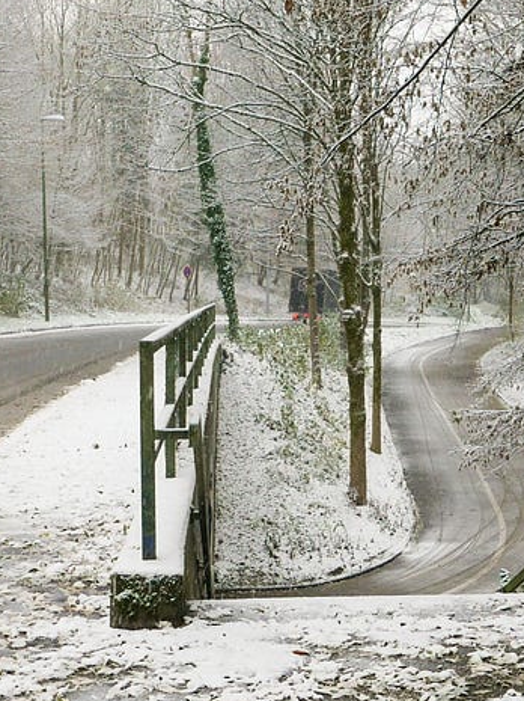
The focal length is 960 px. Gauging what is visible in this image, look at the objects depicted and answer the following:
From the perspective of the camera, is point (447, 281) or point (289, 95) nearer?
point (447, 281)

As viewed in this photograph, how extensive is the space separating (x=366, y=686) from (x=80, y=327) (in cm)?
3652

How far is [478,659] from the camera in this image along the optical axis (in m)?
4.57

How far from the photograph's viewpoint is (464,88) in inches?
325

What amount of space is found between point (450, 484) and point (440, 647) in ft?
60.5

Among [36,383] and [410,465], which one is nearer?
[36,383]

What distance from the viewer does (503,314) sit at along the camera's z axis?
7367cm

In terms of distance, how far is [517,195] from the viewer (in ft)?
31.3

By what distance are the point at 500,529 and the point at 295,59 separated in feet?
33.3

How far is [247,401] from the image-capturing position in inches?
776

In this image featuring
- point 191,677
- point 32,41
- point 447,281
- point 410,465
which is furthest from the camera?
point 32,41

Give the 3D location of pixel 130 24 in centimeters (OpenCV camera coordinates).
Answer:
(-232, -571, 1712)

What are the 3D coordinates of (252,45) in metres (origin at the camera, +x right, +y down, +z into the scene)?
(-0.17, -5.20, 16.62)

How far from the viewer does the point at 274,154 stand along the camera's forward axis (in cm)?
1912

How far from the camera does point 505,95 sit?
7.92 metres

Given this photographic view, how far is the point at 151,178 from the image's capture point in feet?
127

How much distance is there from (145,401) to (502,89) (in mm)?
4537

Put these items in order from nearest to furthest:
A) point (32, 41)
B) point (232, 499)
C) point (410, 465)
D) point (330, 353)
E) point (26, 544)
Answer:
point (26, 544)
point (232, 499)
point (410, 465)
point (330, 353)
point (32, 41)

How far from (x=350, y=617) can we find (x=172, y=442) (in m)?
2.27

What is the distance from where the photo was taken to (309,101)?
16.5 m

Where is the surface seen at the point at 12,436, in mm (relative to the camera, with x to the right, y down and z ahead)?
(-3038, 1047, 11715)

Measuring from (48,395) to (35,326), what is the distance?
73.6ft

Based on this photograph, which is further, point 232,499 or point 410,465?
point 410,465
